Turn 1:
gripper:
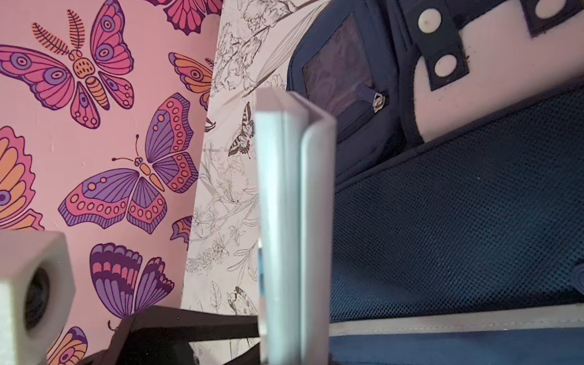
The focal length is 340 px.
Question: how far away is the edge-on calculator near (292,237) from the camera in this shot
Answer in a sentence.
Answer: From the viewpoint of this photo, the edge-on calculator near (292,237) is 0.074 m away.

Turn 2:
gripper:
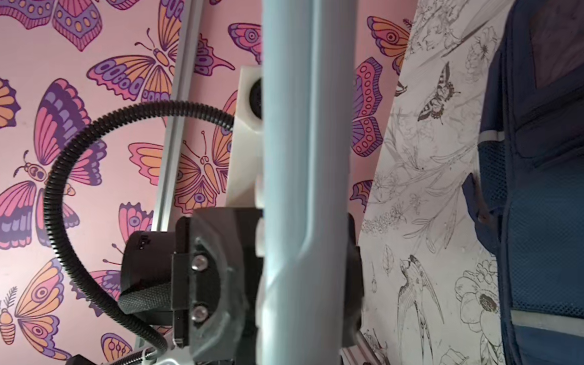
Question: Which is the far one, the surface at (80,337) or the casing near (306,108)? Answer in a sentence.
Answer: Of the pair the surface at (80,337) and the casing near (306,108), the one farther out is the surface at (80,337).

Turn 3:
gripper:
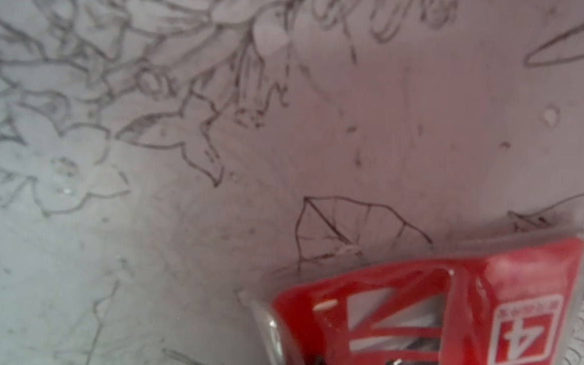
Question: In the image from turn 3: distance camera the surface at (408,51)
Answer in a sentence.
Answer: The surface at (408,51) sits 0.062 m from the camera.

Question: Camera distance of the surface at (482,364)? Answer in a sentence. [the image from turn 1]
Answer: The surface at (482,364) is at a depth of 0.181 m.

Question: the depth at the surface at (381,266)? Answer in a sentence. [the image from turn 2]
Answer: The scene depth at the surface at (381,266) is 0.581 m.

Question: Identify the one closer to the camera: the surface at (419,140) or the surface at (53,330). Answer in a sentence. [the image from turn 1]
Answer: Of the two, the surface at (419,140) and the surface at (53,330), the one nearest the camera is the surface at (53,330).

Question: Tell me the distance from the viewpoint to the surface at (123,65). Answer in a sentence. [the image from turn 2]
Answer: The estimated depth of the surface at (123,65) from the camera is 0.607 m.

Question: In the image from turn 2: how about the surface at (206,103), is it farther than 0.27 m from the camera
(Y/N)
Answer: Y

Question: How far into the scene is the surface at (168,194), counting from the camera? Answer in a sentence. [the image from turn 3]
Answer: The camera sees the surface at (168,194) at a depth of 0.068 m.

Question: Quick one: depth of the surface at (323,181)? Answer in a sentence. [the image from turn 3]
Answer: The depth of the surface at (323,181) is 0.071 m.

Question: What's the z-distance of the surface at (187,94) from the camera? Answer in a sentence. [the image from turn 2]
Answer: The camera sees the surface at (187,94) at a depth of 0.612 m.

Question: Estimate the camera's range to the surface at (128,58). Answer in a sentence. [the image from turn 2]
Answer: The z-distance from the camera to the surface at (128,58) is 0.607 m.

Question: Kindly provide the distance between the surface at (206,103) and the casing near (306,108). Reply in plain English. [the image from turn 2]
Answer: Straight-line distance, the surface at (206,103) to the casing near (306,108): 0.620 m.

